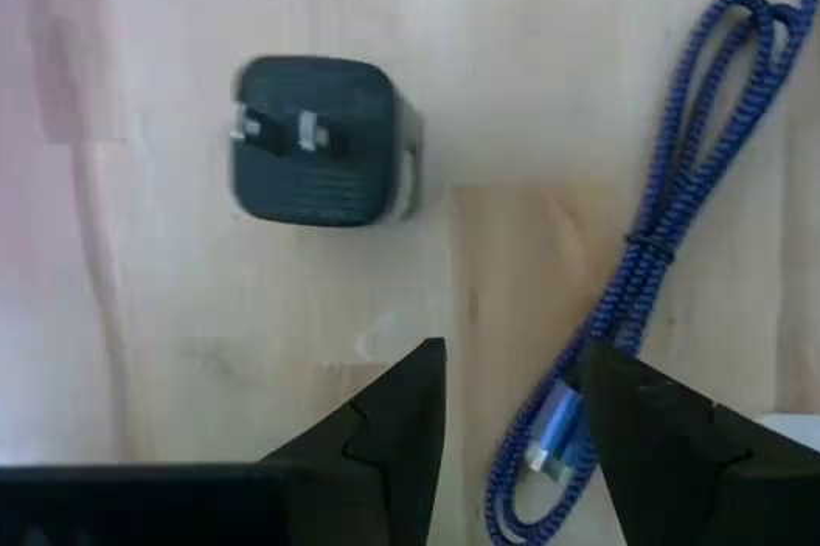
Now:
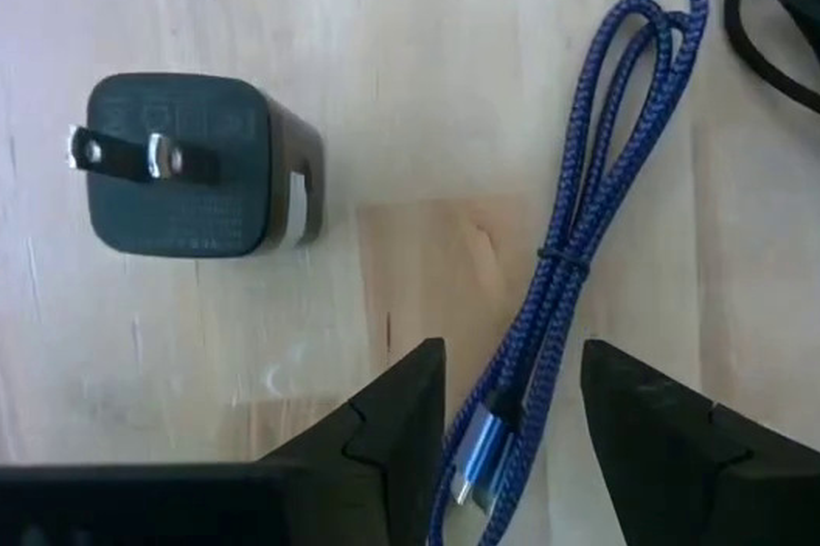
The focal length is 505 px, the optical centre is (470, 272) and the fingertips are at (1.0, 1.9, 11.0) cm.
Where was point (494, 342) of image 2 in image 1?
[575, 321]
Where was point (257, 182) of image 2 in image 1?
[378, 159]
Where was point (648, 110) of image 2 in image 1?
[746, 103]
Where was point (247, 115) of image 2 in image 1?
[375, 97]
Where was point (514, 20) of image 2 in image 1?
[615, 10]
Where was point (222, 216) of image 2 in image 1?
[346, 189]
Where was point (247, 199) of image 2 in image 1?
[369, 174]
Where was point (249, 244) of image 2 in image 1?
[367, 215]
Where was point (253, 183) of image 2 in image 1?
[375, 160]
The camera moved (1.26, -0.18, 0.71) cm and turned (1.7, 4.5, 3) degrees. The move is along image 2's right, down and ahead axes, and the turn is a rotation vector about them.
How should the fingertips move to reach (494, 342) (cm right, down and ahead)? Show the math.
Match in image 1: (575, 321)
Lens distortion: small
Corrected for the turn = (575, 321) rotated by (-1.7, -4.5, -3) degrees = (537, 331)
Shift in x = 537 − 494 = 43 px
Pixels from centre = 537 − 470 = 67 px
Depth = (focal length × move right − pixels from centre × move ahead) / shift = (505 × 1.26 − 67 × 0.71) / 43 = (636.3 − 47.57) / 43 = 588.73 / 43 = 13.7 cm
Right of the camera = (x − centre x) × depth / focal length = (494 − 470) × 13.7 / 505 = 0.7 cm
Down from the camera = (y − centre y) × depth / focal length = (342 − 272) × 13.7 / 505 = 1.9 cm
Offset = (right, down, depth) − fingertips = (0.7, 1.9, 13.7) − (1.0, 1.9, 11.0) = (-0.3, 0.0, 2.7) cm
Is that point where the fingertips would close? no
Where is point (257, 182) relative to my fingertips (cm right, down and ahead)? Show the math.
Match in image 1: (378, 159)
Lens distortion: small
Corrected for the turn = (378, 159) rotated by (-1.7, -4.5, -3) degrees = (332, 179)
Shift in x = 332 − 257 = 75 px
Pixels from centre = 332 − 470 = -138 px
Depth = (focal length × move right − pixels from centre × move ahead) / shift = (505 × 1.26 − (-138) × 0.71) / 75 = (636.3 − (-97.98)) / 75 = 734.28 / 75 = 9.8 cm
Right of the camera = (x − centre x) × depth / focal length = (257 − 470) × 9.8 / 505 = -4.1 cm
Down from the camera = (y − centre y) × depth / focal length = (182 − 272) × 9.8 / 505 = -1.7 cm
Offset = (right, down, depth) − fingertips = (-4.1, -1.7, 9.8) − (1.0, 1.9, 11.0) = (-5.1, -3.6, -1.2) cm
Is that point where the fingertips would close? no
